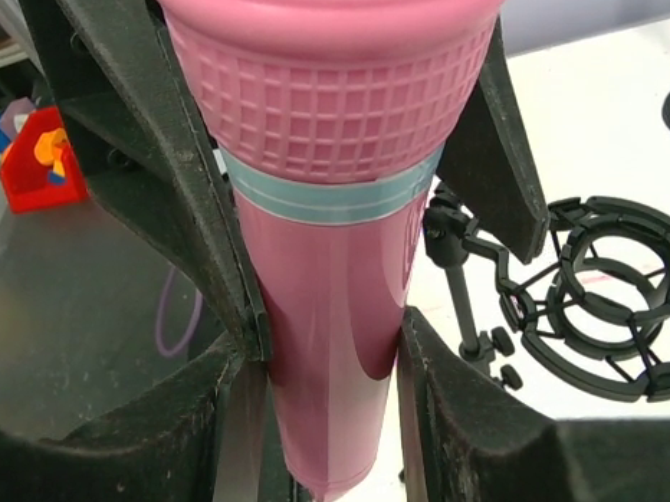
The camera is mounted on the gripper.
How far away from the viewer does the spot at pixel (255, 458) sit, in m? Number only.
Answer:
0.114
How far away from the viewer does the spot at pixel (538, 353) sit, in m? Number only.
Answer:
0.234
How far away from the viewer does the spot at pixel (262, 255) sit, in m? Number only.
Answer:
0.101
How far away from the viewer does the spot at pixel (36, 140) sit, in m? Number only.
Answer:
0.964
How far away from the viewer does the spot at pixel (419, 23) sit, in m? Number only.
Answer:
0.064
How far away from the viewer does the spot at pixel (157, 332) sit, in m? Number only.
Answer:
0.693
